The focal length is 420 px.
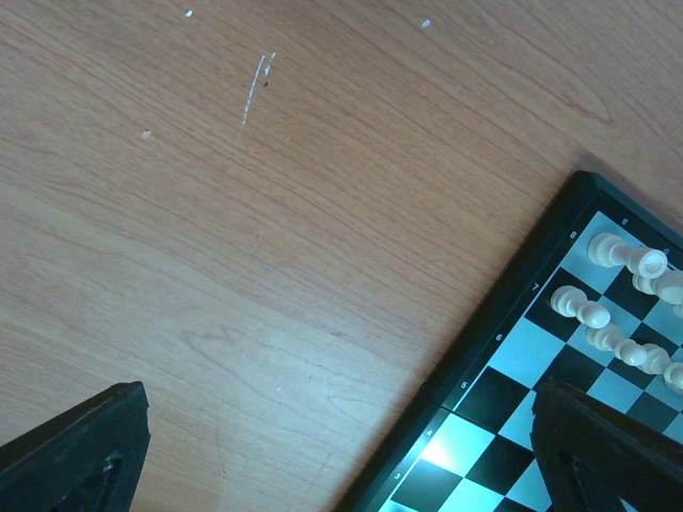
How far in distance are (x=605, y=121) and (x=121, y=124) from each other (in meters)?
0.234

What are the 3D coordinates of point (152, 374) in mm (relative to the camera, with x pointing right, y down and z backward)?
(-96, 61, -216)

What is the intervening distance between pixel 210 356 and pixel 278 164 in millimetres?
105

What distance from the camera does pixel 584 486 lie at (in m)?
0.079

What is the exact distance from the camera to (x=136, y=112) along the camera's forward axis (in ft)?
0.601

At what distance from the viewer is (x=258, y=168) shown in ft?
0.642

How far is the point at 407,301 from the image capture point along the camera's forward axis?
8.75 inches

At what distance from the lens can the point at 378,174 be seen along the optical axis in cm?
20.3

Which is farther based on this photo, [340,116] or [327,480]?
[327,480]

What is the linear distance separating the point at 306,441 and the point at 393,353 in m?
0.071

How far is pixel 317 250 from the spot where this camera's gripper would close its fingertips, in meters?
0.121

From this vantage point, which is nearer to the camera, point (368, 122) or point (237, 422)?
point (368, 122)

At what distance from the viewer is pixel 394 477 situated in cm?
23.2

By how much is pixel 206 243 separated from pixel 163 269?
24 mm

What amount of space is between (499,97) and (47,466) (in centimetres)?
21.5

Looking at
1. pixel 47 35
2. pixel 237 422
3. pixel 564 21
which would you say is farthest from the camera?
pixel 237 422

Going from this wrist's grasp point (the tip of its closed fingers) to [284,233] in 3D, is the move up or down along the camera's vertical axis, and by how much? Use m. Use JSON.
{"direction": "up", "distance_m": 0.047}

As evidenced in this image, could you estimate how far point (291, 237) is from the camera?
20.6 centimetres

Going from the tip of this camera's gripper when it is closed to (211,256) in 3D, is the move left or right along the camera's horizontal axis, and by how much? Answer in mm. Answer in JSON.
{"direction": "left", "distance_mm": 62}

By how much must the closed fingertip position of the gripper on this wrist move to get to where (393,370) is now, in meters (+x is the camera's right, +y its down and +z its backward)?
(0.030, 0.028, -0.137)

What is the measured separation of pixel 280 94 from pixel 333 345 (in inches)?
5.04

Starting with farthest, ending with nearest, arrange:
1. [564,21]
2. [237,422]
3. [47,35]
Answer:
1. [237,422]
2. [564,21]
3. [47,35]

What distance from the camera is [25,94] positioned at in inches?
6.92

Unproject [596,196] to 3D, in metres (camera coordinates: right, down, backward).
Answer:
(0.126, -0.030, -0.202)

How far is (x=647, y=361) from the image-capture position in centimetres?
22.2

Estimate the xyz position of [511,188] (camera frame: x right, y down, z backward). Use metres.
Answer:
(0.089, -0.036, -0.213)

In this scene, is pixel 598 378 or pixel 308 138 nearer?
pixel 308 138
